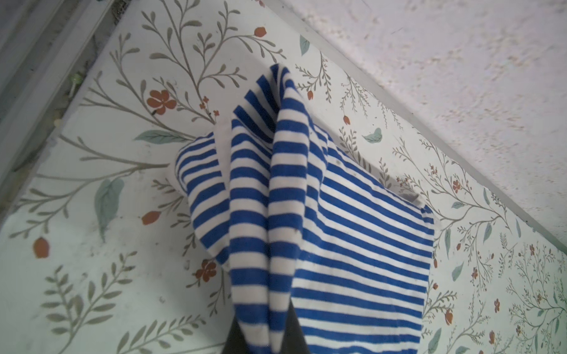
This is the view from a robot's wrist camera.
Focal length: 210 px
From the look of it, the spot at (496, 215) is 28.2 centimeters from the camera.
The scene depth at the spot at (63, 148) is 10.2 centimeters.
The straight-line distance between the spot at (353, 340) and the spot at (217, 296) is 9.9 centimeters.
From the camera's viewpoint, the farther of the spot at (353, 340) and the spot at (153, 63) is the spot at (353, 340).
Of the spot at (349, 284) and the spot at (217, 296), the one nearer the lens is the spot at (217, 296).
Measured in 3D, the distance from the spot at (63, 148) to the spot at (496, 215) is 42.9 centimeters.
